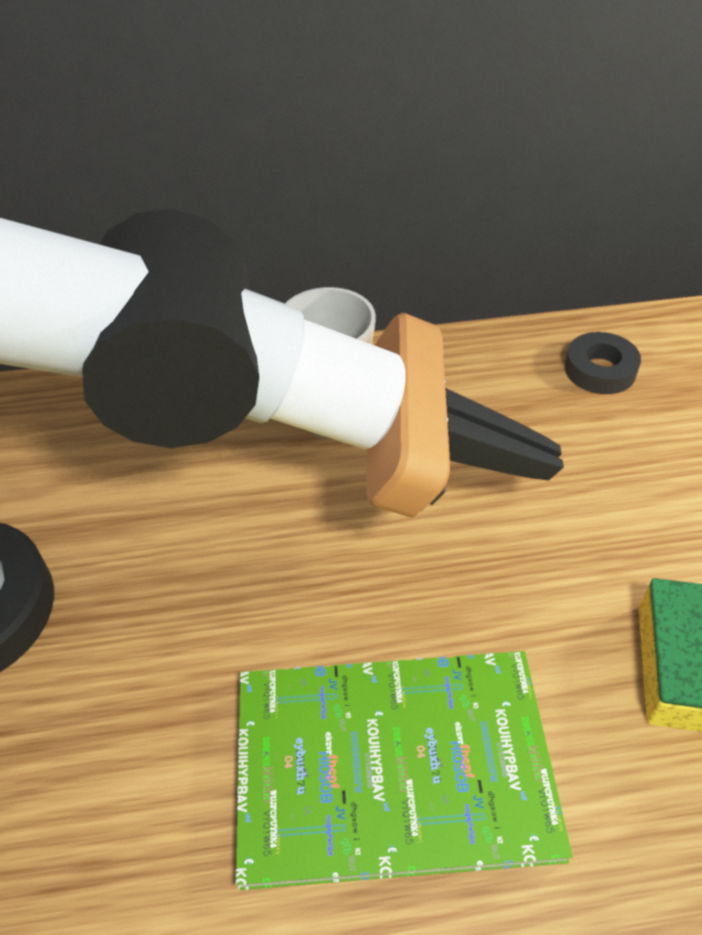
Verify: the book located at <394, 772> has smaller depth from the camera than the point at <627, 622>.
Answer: yes
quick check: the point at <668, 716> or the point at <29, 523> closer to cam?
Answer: the point at <668, 716>
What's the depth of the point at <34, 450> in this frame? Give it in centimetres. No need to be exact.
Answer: about 71 centimetres
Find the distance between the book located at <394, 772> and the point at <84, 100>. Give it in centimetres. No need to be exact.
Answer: about 70 centimetres
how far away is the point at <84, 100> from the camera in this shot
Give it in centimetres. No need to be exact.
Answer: about 82 centimetres
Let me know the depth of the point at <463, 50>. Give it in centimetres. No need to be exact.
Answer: about 83 centimetres
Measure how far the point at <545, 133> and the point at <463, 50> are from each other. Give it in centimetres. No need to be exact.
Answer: about 14 centimetres
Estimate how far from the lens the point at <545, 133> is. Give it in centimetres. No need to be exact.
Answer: about 92 centimetres
